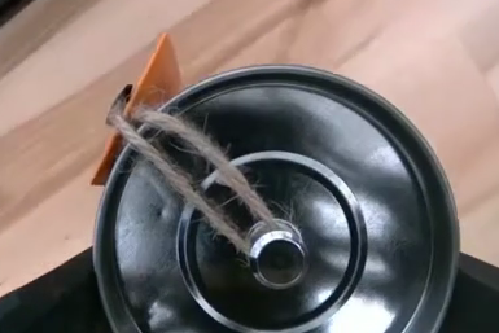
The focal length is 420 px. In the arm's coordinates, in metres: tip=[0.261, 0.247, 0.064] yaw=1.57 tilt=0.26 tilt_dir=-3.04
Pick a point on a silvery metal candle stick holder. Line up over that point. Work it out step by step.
Silvery metal candle stick holder: at (275, 227)
Going straight down, the gripper lands at: (271, 260)
Error right in the image ≈ -0.001 m
Error up in the image ≈ 0.013 m
Image right, in the arm's axes = (cos(yaw), sin(yaw)) = (cos(1.57), sin(1.57)) = (0.001, 1.000)
Image up, in the arm's axes = (-sin(yaw), cos(yaw)) = (-1.000, 0.001)
Move = error right * image right + error up * image up = -0.001 * (0.001, 1.000) + 0.013 * (-1.000, 0.001) = (-0.013, -0.001) m
Goal = tip + move = (0.261, 0.247) + (-0.013, -0.001) = (0.248, 0.246) m
Length of the move = sqrt((-0.013)^2 + (-0.001)^2) = 0.013 m
Lined up before the move (within 0.02 m)? 0.013 < 0.02, so yes
